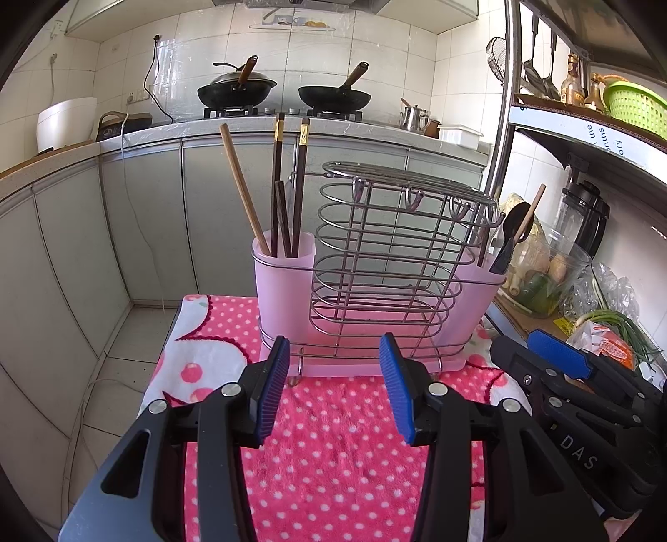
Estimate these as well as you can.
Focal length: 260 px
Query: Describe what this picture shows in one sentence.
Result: A wide-angle view of a kitchen shows black gripper fingers in front of a metal wire dish rack with pink holders containing chopsticks and utensils, set on a pink polka-dot cloth, with two dark pans on a stove along the tiled back wall.
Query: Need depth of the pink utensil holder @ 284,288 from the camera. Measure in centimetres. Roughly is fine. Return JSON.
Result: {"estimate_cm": 23}
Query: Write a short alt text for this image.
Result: Robot grippers facing a wire dish rack with pink utensil holders in a kitchen.
